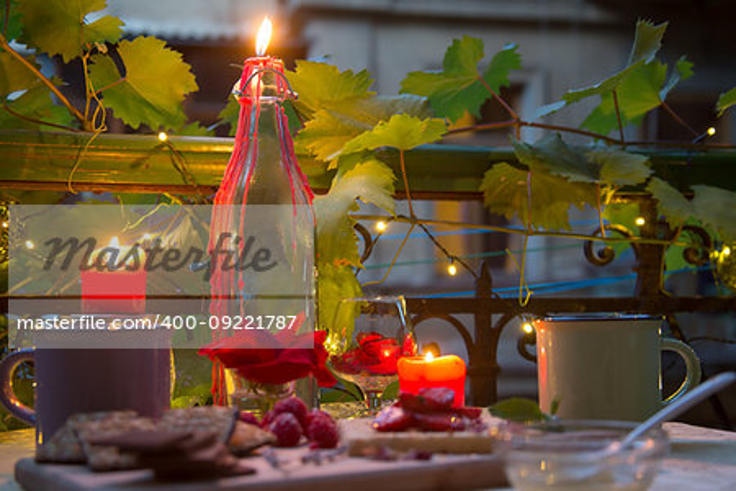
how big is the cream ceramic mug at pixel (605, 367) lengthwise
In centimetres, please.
11.8 cm or so.
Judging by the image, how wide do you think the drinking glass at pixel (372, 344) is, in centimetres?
I'd say 6.5 cm.
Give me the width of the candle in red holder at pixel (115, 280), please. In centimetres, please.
Somewhere near 5.0 cm.
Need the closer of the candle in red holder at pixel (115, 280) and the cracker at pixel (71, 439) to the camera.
Closer: the cracker
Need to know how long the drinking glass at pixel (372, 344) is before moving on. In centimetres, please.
That's around 9.2 cm.
